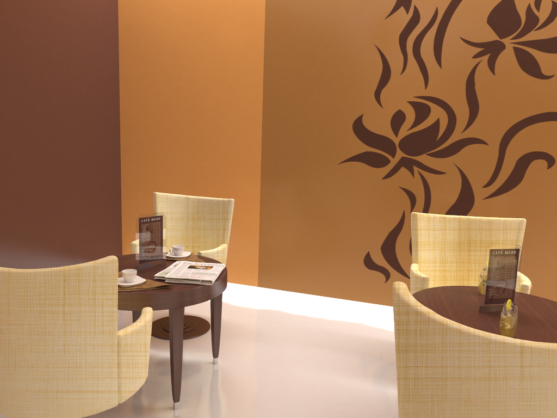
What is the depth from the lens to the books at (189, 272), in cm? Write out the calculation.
Opposite edges: (154, 276), (224, 265)
Real size across the view ≈ 41.9 cm
Size in the image = sqrt((224 - 154)^2 + (276 - 265)^2) = 71 px
Focal length ≈ 480 px
Depth = focal length * real size / size in the image = 480 * 41.9 / 71 = 283.3 cm
